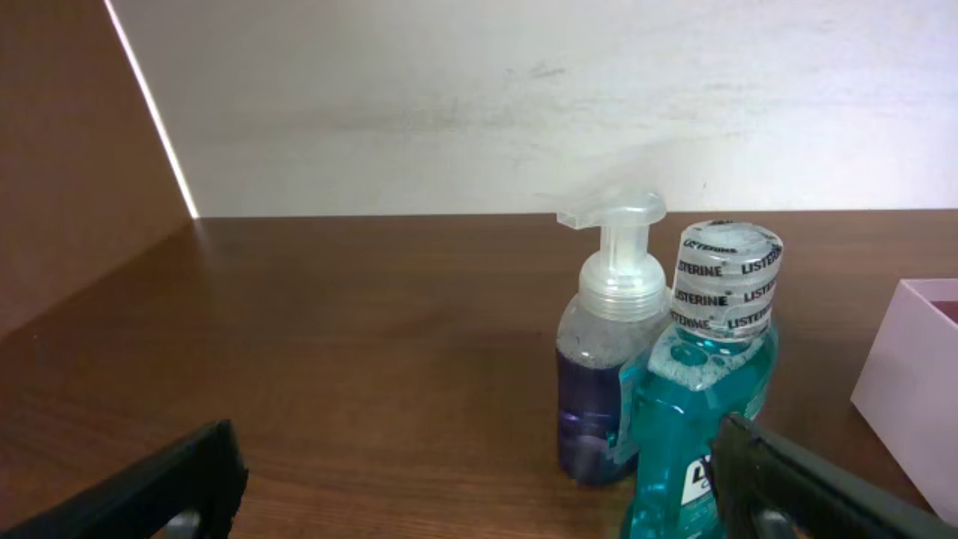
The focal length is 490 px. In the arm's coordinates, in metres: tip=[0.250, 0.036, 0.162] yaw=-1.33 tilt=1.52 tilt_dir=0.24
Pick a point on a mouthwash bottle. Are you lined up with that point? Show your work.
Mouthwash bottle: pixel (704, 382)
Going straight down, the gripper lands: below the picture
Gap right in the picture ≈ 0.073 m
Gap up in the picture ≈ 0.056 m
Picture right, in the arm's axes = (cos(yaw), sin(yaw)) = (cos(-1.33), sin(-1.33)) = (0.238, -0.971)
Picture up, in the arm's axes = (-sin(yaw), cos(yaw)) = (0.971, 0.238)
Move = gap right × picture right + gap up × picture up = 0.073 × (0.238, -0.971) + 0.056 × (0.971, 0.238) = (0.072, -0.058) m
Goal = tip + move = (0.250, 0.036) + (0.072, -0.058) = (0.322, -0.022) m
Distance to move = √(0.072² + (-0.058)²) = 0.092 m
Lined up (within 0.02 m)? 0.092 ≥ 0.02, so no
